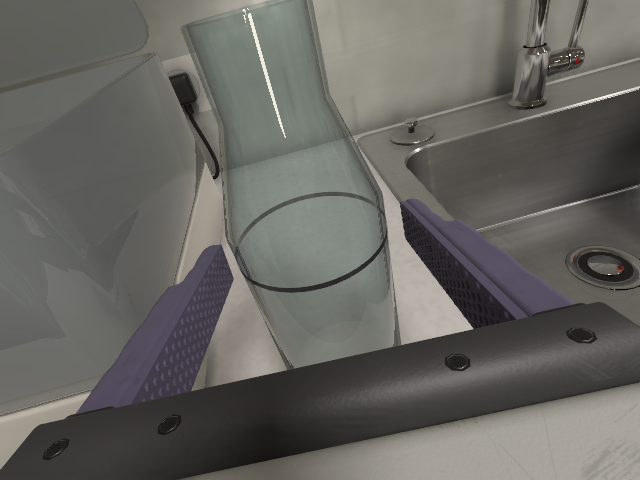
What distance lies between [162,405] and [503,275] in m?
0.101

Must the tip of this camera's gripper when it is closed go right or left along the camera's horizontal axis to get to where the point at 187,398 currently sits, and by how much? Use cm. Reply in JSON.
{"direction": "left", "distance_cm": 2.5}

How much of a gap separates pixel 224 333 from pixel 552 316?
0.918ft

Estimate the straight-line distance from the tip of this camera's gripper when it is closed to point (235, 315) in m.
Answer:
0.156

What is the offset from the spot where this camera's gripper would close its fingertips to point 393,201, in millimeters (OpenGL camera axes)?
(90, 46, -212)

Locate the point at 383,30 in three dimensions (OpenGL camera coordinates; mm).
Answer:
(94, 309, -522)

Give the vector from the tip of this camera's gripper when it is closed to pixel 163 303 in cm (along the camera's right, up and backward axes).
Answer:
(-6.2, -2.6, 6.0)

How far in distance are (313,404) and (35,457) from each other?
5.7 centimetres

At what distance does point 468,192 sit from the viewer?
0.563 meters

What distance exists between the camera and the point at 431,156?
52.2 cm

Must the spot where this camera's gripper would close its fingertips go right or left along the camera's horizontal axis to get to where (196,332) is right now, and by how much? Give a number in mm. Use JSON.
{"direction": "left", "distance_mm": 48}

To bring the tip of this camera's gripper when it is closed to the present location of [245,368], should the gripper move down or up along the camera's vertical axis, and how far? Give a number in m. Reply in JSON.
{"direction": "down", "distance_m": 0.100}

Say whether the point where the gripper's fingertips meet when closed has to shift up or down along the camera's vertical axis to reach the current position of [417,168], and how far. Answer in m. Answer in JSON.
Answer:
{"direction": "up", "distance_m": 0.106}

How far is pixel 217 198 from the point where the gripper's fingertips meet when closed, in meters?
0.291

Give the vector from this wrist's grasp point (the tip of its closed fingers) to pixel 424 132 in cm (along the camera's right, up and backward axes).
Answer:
(16.0, 16.2, -32.3)

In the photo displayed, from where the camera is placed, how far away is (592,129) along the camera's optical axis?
0.539m

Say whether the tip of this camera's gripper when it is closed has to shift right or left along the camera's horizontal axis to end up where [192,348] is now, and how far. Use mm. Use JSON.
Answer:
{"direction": "left", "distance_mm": 47}

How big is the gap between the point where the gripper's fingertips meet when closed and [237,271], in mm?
192

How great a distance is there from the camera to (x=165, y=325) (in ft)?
0.428

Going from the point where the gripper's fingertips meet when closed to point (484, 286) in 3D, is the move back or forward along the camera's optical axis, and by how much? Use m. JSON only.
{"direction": "back", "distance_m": 0.099}
